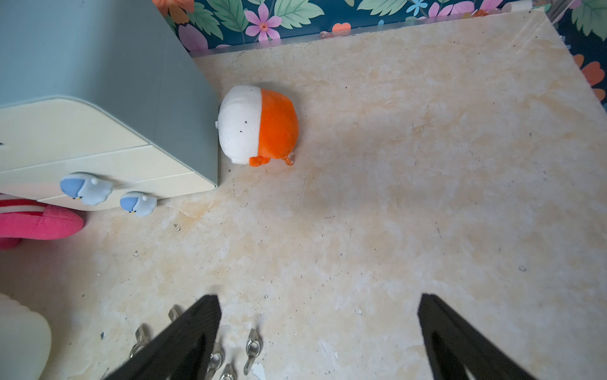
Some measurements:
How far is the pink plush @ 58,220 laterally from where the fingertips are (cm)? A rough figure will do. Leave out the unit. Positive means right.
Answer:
-29
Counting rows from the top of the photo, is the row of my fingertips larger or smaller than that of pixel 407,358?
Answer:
smaller
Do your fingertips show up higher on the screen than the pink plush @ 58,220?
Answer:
no
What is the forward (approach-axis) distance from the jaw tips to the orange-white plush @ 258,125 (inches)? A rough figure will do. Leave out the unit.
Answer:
7
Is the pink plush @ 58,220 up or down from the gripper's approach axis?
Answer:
down
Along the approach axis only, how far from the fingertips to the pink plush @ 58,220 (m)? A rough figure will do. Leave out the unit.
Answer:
0.14
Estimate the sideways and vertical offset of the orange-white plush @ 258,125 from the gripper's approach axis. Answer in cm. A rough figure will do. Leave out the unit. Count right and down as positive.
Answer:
(-6, -4)
